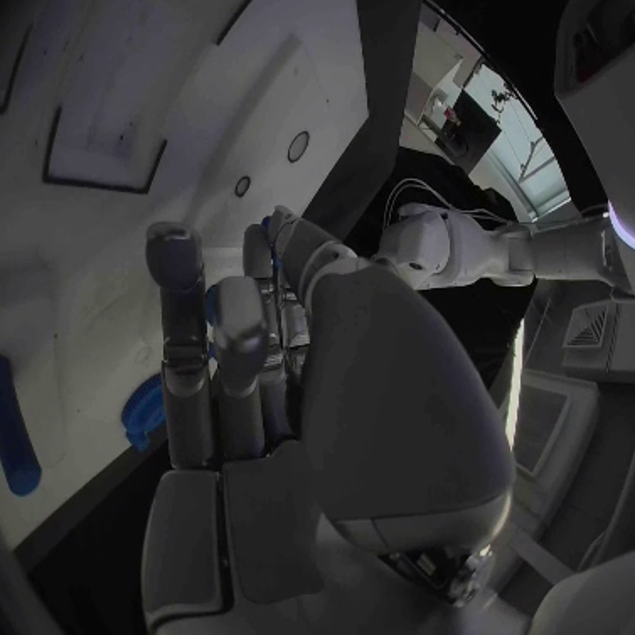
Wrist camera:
Is distance camera to the spot at column 258, row 213 smaller than 100 mm?
No
How far back from the lens is the spot at column 499, row 248? I need it in mm. Number only.
364
How far does the spot at column 297, row 202 lie from the point of view of this shot? I need it in mm. Number only.
222
Distance between the spot at column 258, row 213 and the spot at column 499, row 248 please
I need it in mm. Number only.
468
Is the gap between the camera and the spot at column 455, row 120 smaller than 3000 mm?
Yes
Looking at this photo, is the spot at column 494, row 298 or the spot at column 351, row 187 farther from where the picture was taken?
spot at column 494, row 298
Tell me the distance from the camera to the spot at column 368, row 147. I need it in mm. Number only.
287
Give the 3D distance separating the spot at column 351, row 187 and the spot at column 455, row 120. I need it in mm. Number only.
1462
